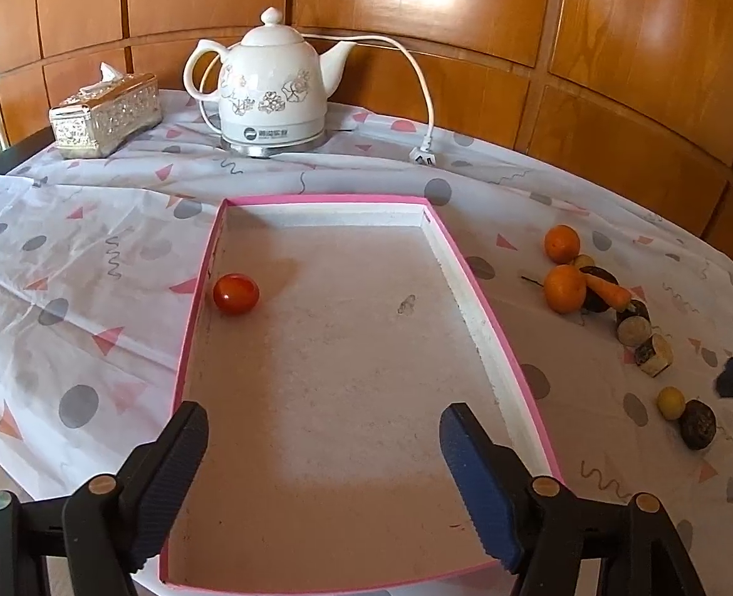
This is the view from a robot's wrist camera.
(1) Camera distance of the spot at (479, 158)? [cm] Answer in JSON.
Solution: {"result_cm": 51.9}
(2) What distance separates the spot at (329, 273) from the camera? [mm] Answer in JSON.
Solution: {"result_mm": 299}
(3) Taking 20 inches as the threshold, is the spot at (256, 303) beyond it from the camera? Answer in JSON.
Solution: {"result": false}
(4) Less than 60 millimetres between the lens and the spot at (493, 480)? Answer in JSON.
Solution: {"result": false}
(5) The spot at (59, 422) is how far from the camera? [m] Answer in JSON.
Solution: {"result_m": 0.174}
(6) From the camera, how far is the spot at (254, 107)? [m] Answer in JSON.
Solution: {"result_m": 0.420}
